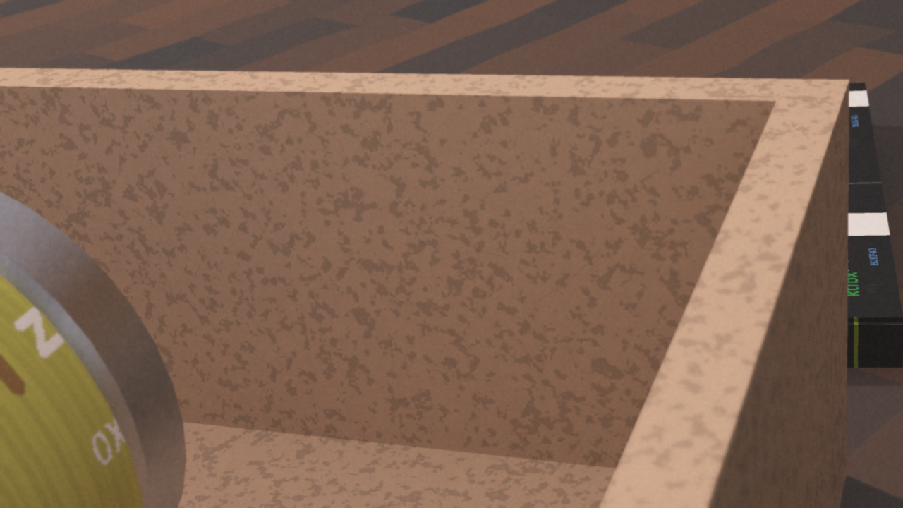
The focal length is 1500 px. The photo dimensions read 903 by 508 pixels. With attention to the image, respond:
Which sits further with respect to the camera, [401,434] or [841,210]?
[401,434]

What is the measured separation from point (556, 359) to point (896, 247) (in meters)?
0.118

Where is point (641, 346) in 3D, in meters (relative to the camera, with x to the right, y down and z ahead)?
(0.033, 0.016, 0.260)

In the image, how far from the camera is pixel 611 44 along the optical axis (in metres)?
0.503

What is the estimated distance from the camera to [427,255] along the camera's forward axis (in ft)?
0.876

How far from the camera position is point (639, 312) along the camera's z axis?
257 millimetres

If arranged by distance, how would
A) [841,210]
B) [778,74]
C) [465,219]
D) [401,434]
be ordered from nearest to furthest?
[841,210] → [465,219] → [401,434] → [778,74]

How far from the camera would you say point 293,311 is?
283 mm

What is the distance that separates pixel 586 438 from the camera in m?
0.273

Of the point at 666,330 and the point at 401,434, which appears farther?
the point at 401,434

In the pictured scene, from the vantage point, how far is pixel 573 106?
244 mm

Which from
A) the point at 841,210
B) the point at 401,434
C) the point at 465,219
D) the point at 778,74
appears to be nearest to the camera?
the point at 841,210

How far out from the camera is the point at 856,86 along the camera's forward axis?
41.3cm

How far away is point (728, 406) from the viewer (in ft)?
0.510

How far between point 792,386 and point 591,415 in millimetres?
81

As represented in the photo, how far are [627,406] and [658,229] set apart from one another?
36 mm

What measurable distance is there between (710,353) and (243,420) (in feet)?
0.501

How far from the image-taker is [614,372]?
0.265 metres

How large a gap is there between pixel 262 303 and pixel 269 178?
27mm

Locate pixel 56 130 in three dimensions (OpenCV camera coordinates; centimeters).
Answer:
(-7.5, -2.3, 28.3)

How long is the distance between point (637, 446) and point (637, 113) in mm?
101

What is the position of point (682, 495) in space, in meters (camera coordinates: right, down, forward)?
(0.022, 0.023, 0.142)
